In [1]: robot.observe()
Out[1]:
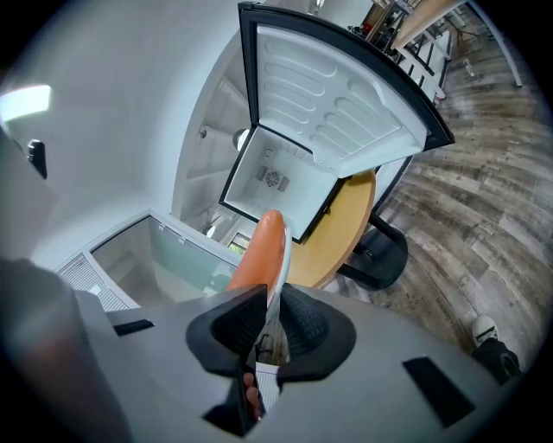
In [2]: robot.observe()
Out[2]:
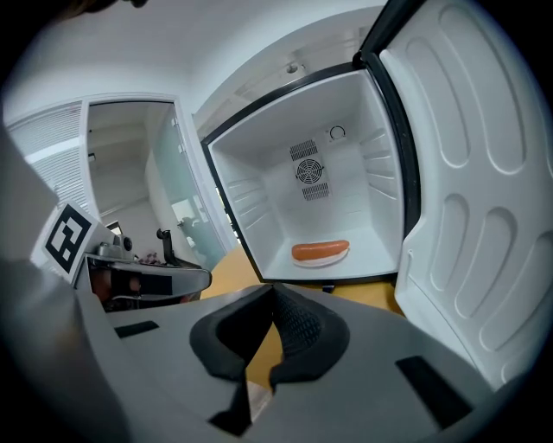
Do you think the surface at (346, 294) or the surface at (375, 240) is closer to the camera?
surface at (346, 294)
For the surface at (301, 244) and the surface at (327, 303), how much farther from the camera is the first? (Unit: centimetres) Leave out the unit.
33.1
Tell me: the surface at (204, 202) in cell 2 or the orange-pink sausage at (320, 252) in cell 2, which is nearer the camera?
orange-pink sausage at (320, 252) in cell 2
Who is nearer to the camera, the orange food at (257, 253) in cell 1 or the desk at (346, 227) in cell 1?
orange food
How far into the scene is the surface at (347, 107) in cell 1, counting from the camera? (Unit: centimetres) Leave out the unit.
21.7
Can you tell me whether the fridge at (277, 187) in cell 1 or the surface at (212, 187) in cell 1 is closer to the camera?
fridge at (277, 187) in cell 1
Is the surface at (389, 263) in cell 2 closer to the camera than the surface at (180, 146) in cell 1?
Yes.
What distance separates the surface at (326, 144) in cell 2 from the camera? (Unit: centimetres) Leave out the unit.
36.4
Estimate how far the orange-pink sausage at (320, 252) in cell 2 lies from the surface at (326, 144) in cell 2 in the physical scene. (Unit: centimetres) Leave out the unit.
33.7
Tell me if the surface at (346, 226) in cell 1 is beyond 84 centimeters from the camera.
No.
